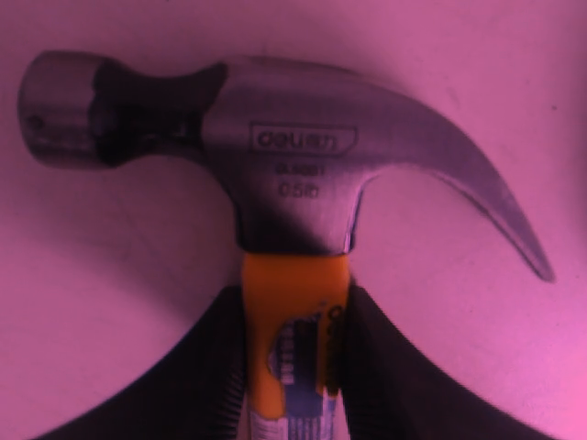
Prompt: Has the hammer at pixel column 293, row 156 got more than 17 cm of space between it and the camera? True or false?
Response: false

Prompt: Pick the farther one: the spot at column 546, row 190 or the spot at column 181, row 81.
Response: the spot at column 546, row 190

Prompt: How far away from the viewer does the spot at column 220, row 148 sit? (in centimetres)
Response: around 7.9 cm

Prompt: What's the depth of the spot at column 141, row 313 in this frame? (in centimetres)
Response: around 12.0 cm

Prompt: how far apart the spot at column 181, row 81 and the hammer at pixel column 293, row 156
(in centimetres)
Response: around 2.5 cm

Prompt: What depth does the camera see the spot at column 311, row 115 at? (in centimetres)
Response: around 7.9 cm

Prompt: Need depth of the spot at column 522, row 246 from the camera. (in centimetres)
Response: around 11.2 cm

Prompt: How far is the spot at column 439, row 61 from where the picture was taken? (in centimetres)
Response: around 9.8 cm

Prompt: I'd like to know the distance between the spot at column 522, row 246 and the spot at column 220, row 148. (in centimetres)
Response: around 7.9 cm

